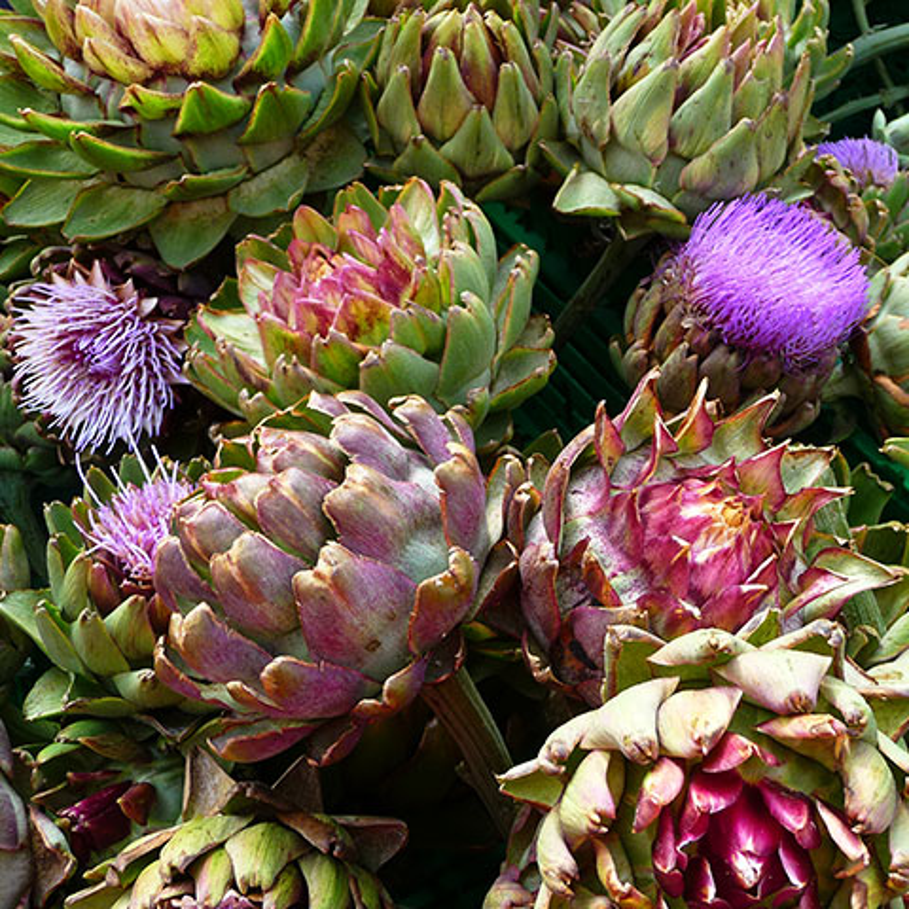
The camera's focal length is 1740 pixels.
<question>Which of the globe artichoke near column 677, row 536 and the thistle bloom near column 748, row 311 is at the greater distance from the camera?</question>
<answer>thistle bloom</answer>
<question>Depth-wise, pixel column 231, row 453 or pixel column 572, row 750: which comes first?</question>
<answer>pixel column 572, row 750</answer>
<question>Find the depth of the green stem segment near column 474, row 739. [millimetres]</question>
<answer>549</answer>
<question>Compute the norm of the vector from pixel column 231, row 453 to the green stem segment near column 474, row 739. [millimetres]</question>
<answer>118</answer>
